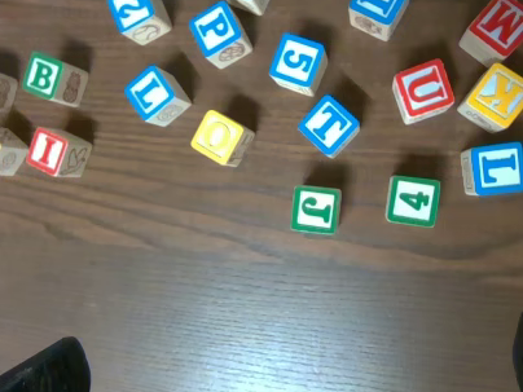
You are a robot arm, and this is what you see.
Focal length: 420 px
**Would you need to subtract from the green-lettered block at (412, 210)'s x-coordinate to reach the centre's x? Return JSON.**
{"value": "yes"}

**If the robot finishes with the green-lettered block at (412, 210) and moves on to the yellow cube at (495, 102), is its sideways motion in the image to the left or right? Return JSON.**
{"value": "right"}

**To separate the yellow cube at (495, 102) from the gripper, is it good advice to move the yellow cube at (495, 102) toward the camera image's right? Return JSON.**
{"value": "yes"}

